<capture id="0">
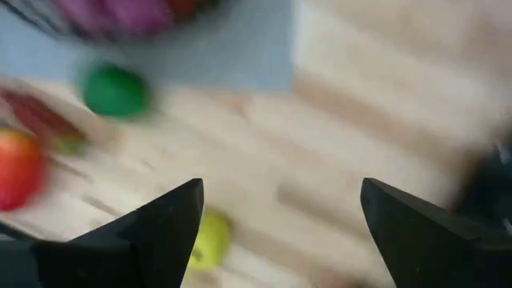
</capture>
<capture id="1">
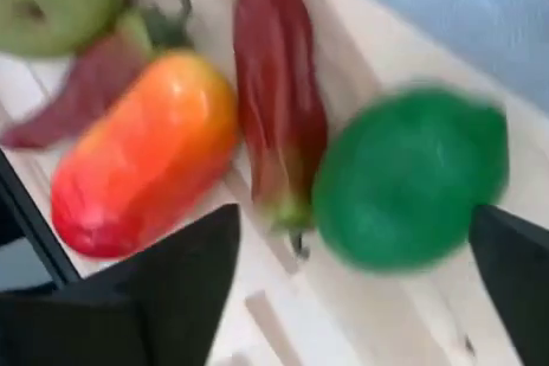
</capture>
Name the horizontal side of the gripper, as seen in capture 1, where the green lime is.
right
